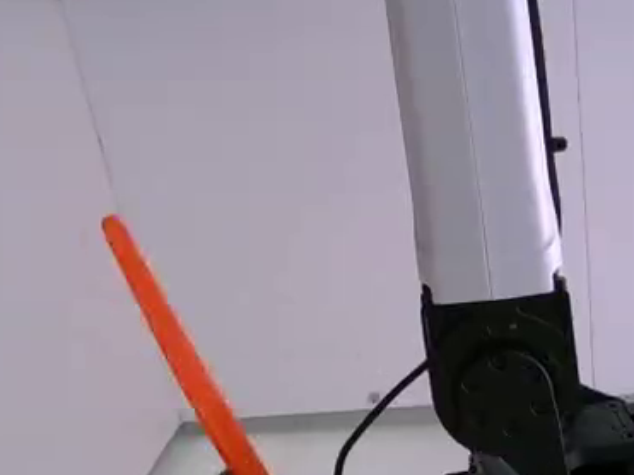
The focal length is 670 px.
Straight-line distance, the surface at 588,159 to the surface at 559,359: 24 inches.
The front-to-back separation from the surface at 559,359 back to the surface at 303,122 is 23 inches.
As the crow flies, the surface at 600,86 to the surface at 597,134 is 2 inches.
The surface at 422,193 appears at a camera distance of 10 inches.
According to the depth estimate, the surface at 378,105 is 32 inches from the camera.
